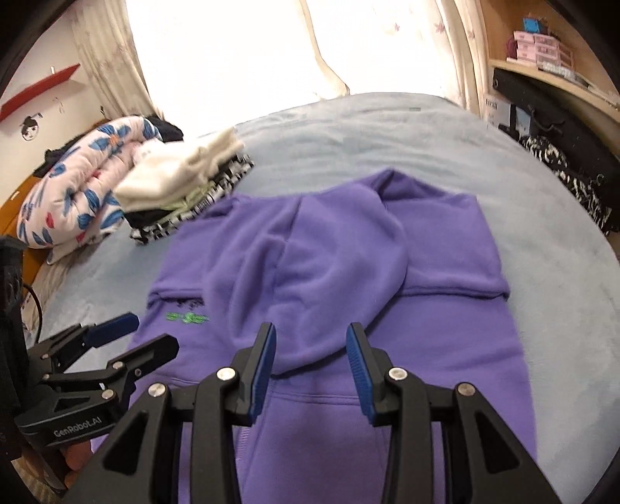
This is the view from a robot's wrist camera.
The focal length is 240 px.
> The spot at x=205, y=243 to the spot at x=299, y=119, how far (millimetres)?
~659 millimetres
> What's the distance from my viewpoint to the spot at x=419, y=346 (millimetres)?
~194 millimetres
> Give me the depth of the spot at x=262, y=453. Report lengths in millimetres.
~147 millimetres
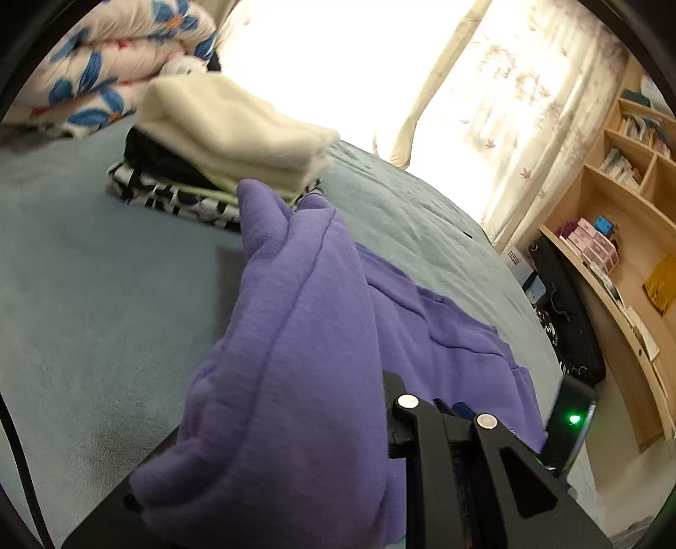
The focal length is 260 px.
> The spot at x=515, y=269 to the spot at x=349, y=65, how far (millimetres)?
~1270 millimetres
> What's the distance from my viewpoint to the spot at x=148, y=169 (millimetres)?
~239 millimetres
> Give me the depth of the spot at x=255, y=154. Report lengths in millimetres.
~250 millimetres
